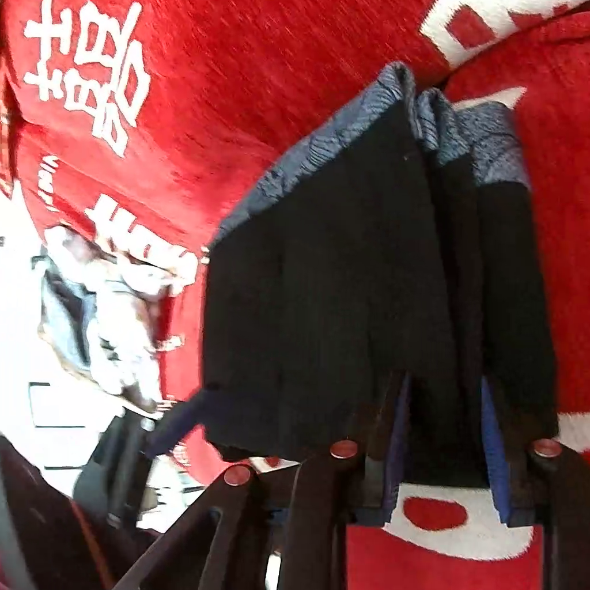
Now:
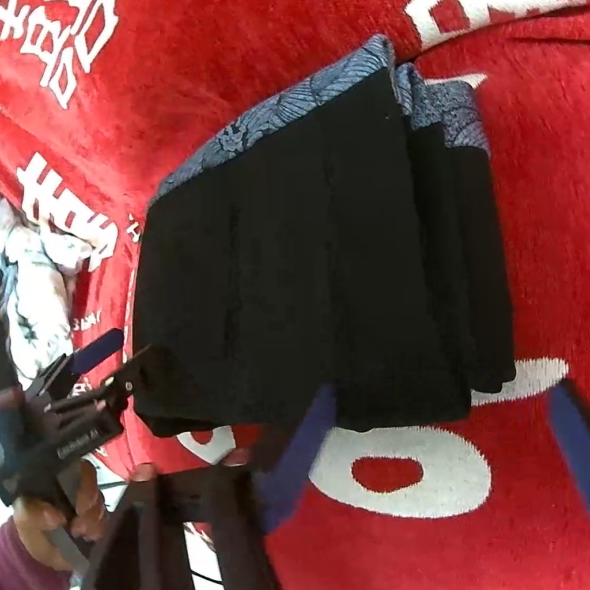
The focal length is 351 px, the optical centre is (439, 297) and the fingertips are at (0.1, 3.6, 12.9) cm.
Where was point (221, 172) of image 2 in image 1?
[266, 218]
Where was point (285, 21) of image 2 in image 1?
[304, 61]
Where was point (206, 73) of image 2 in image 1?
[242, 120]
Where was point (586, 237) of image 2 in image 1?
out of view
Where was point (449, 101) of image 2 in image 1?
[479, 129]
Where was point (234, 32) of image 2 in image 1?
[258, 79]
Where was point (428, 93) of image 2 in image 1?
[457, 121]
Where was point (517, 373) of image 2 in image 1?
[561, 429]
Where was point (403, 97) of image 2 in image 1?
[424, 129]
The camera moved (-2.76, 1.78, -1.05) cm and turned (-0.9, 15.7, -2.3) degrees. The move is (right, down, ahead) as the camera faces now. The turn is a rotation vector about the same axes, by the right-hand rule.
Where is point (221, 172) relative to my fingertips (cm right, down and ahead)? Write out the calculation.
Match in image 1: (266, 218)
Lens distortion: too large to triangulate
Estimated depth ≈ 20.3 cm
Right of the camera ≈ -15.5 cm
Down from the camera ≈ -8.9 cm
From the fingertips = (right, down, depth) − fingertips = (-15.5, -8.9, 20.3) − (0.1, 3.6, 12.9) = (-15.6, -12.5, 7.4) cm
Between the fingers? no
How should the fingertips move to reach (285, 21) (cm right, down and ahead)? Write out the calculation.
Match in image 1: (304, 61)
Lens distortion: too large to triangulate
Estimated depth ≈ 15.7 cm
Right of the camera ≈ -9.9 cm
Down from the camera ≈ -17.9 cm
From the fingertips = (right, down, depth) − fingertips = (-9.9, -17.9, 15.7) − (0.1, 3.6, 12.9) = (-10.0, -21.5, 2.8) cm
Between the fingers? no
